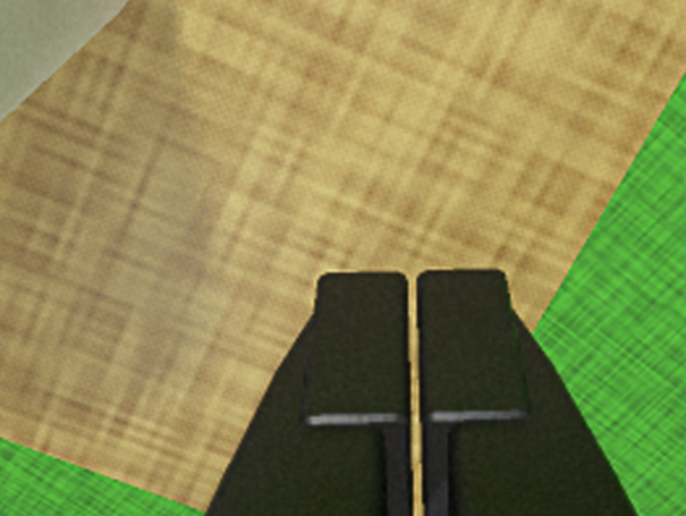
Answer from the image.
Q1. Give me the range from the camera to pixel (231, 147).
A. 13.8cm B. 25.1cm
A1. B

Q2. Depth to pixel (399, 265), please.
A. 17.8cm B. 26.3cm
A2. B

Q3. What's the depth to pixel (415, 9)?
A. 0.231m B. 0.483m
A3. A

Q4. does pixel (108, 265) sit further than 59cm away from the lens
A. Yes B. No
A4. B

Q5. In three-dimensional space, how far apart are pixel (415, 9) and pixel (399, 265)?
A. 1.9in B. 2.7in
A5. B

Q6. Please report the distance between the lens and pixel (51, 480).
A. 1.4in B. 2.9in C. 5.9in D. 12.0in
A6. D

